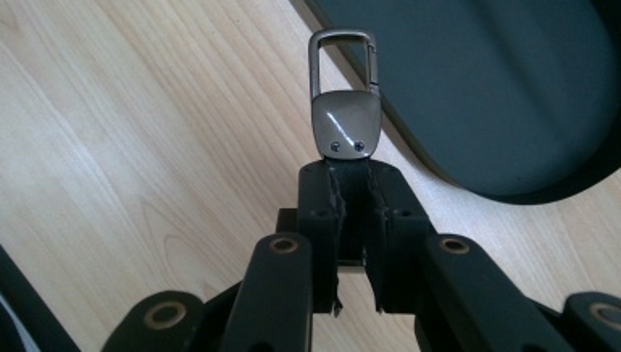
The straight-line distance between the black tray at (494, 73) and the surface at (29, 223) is 33 cm.
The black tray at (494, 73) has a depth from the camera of 22 cm.
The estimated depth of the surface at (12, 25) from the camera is 23 cm.
